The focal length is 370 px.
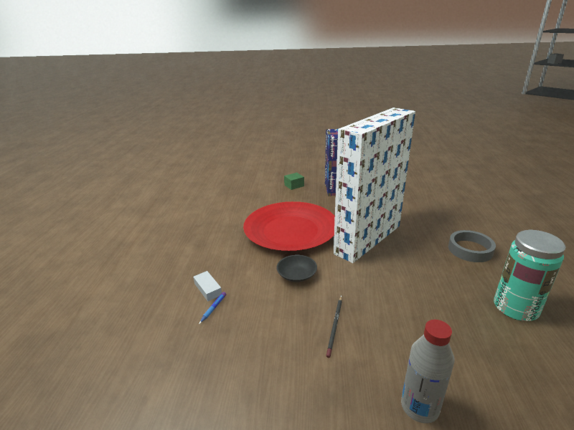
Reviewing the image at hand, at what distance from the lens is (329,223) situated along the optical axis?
92.6 cm

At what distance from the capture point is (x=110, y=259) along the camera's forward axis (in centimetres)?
84.6

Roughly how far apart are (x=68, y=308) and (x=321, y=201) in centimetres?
66.5

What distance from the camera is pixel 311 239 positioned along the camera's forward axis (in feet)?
2.904

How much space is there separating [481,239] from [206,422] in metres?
0.690

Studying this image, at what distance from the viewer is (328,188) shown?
108.0cm

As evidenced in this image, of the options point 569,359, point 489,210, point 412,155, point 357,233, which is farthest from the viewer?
point 412,155

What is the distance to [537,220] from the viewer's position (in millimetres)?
937

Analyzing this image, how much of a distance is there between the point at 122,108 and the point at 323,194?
160.9 centimetres

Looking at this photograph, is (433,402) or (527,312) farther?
(527,312)

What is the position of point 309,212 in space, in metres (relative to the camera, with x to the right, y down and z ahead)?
(0.060, -0.007, 0.986)

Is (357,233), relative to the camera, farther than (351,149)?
Yes

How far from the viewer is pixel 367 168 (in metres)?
0.718

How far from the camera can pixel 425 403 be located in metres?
0.477

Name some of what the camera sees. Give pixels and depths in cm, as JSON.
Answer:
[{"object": "bottle", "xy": [428, 373], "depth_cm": 45.0}, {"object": "bowl", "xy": [296, 268], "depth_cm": 79.1}, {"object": "block", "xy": [207, 286], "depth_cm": 72.6}]

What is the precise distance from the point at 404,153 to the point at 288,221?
1.093 ft

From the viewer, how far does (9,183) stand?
1.247m

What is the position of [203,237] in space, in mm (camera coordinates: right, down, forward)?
(-207, 56, 916)
